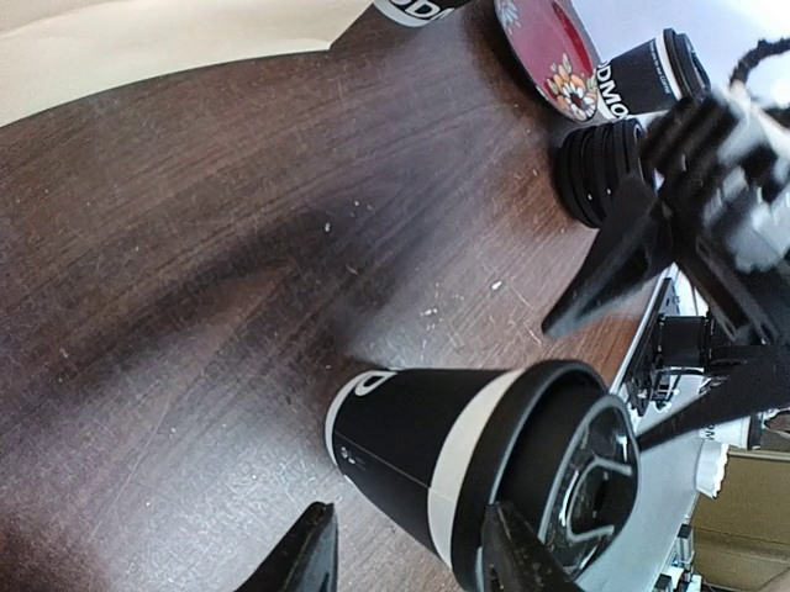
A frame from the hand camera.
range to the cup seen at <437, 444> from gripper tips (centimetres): 3
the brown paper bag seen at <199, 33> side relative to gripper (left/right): left
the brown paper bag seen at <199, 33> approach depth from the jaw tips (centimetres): 10
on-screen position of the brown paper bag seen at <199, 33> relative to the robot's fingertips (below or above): above
